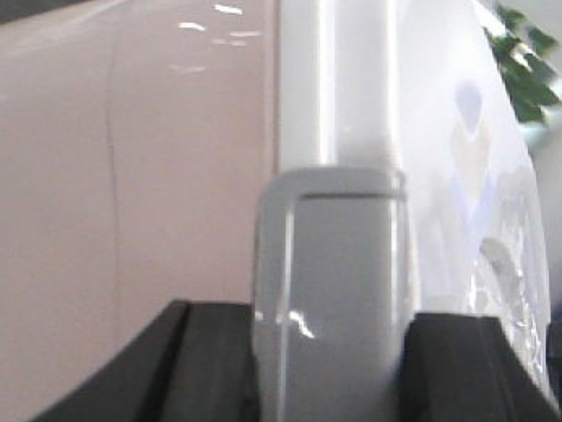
how far away is the grey end clasp located at [328, 265] from the camera in this shot
Answer: 0.104 m
how far away is the white bin located at [59, 265] from the camera in this shot
Answer: 0.171 m
how far away is the spot at pixel [312, 310] from the camera in this shot
Answer: 0.102 m
how far away is the spot at pixel [47, 288] from the camera in this shot
Answer: 0.172 m
how far away is the spot at pixel [468, 202] from the camera in this shot
Answer: 0.205 m
